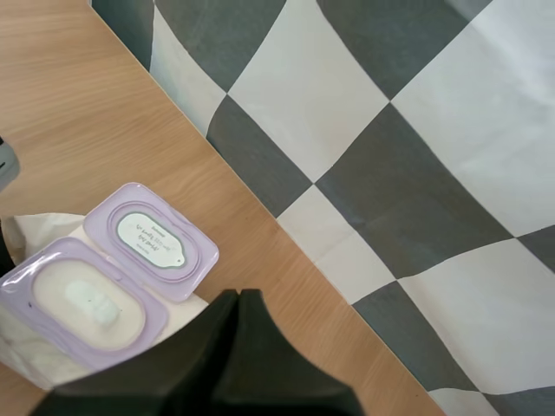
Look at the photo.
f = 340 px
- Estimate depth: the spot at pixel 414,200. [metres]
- 0.328 m
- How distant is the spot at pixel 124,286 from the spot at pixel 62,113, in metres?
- 0.249 m
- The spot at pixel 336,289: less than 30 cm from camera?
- nope
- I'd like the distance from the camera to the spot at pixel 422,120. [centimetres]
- 28.1 cm
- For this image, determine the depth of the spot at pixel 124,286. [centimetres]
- 26.6 cm
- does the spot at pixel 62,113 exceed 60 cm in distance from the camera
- nope
